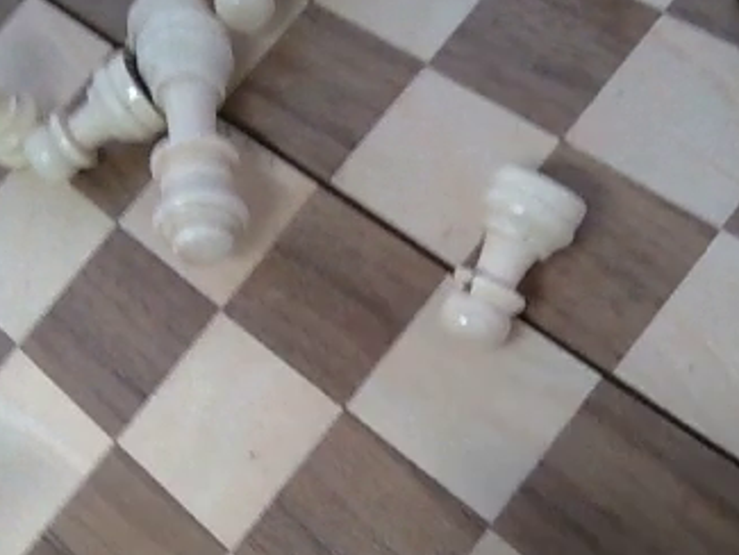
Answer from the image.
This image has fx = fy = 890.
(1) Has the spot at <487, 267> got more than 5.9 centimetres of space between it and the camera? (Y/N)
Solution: Y
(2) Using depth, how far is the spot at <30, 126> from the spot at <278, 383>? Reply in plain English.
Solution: Roughly 7.7 centimetres.
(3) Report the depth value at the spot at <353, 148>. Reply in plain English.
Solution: Looks like 16.3 centimetres.
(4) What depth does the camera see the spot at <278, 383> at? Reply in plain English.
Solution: 15.0 centimetres, roughly.
